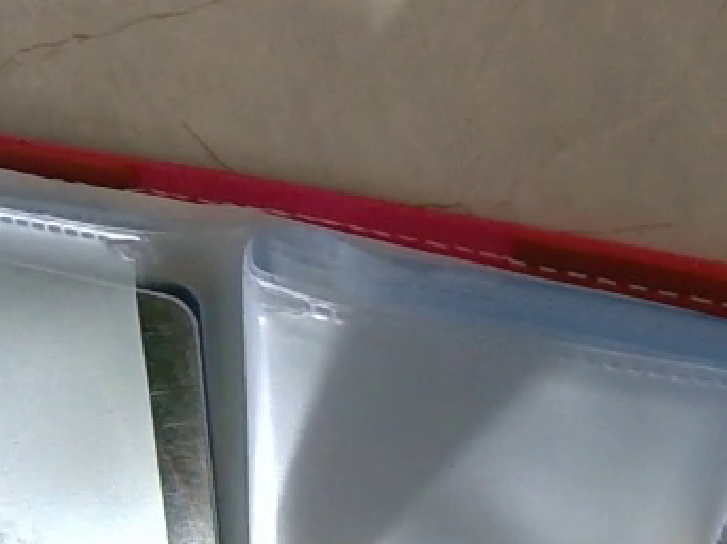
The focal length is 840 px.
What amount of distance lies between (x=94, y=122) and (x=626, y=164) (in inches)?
2.40

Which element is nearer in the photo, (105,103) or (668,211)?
(668,211)

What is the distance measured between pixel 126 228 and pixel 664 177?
0.188 ft

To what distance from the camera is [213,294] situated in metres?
0.10

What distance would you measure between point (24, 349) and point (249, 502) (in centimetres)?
3.4

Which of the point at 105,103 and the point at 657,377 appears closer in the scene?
the point at 657,377

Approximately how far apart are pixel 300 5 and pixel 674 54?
0.04 m

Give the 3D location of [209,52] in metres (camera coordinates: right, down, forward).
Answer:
(-0.016, -0.023, 0.092)

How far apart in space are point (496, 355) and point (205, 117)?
4.1cm

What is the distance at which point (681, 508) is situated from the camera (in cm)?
8.4

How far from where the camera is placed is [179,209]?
9.5 cm

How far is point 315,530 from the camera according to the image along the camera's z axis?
10.2 centimetres

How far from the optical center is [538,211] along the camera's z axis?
8.4cm

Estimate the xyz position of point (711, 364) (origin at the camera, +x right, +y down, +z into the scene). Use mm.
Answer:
(33, 9, 77)

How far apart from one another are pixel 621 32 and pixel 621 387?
34 mm

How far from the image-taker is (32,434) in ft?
0.38

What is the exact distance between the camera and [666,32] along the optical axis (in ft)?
0.24

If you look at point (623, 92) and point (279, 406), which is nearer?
point (623, 92)

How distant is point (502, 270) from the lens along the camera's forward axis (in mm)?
84

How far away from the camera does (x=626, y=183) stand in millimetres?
79

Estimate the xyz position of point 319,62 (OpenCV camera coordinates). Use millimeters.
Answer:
(-4, -21, 87)
